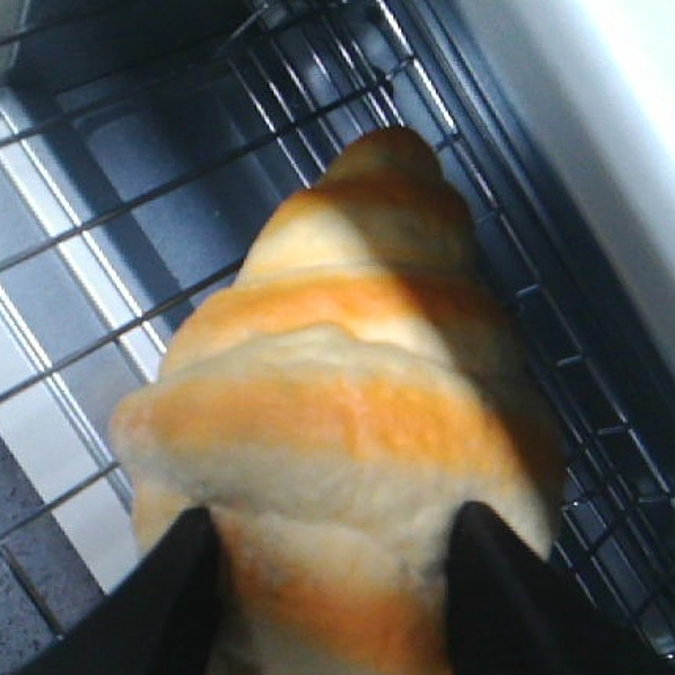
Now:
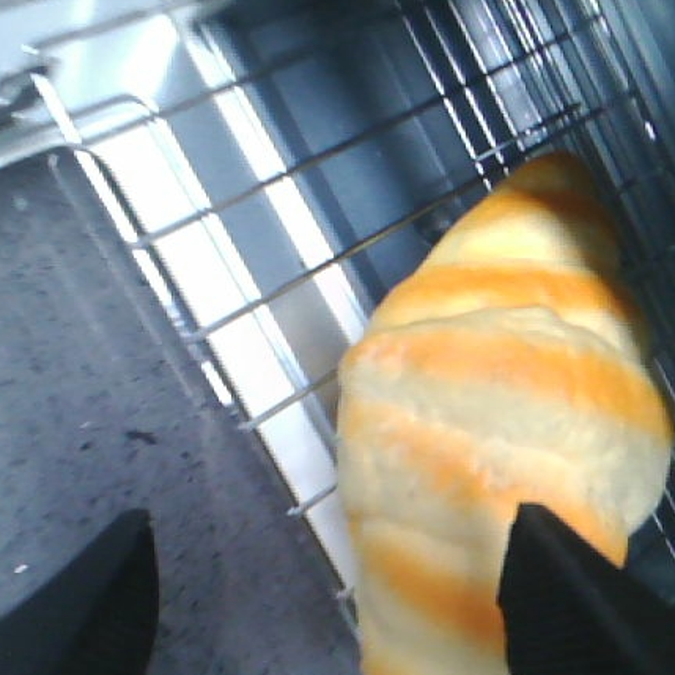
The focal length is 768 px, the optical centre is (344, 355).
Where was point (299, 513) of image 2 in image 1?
hidden
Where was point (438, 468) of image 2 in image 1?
hidden
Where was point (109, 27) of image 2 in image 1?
out of view
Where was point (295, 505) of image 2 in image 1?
hidden
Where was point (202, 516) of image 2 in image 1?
[29, 626]
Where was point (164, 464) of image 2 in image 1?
out of view
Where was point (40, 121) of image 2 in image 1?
out of view
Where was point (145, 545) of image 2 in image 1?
on the gripper
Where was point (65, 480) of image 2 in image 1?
out of view
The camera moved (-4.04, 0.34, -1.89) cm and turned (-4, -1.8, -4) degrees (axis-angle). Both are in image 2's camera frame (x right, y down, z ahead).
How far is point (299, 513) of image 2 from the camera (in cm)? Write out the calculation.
Match in image 1: hidden, so can't triangulate
Depth ≈ 21.6 cm
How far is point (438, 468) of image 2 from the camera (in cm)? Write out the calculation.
Match in image 1: hidden, so can't triangulate
Depth ≈ 16.0 cm
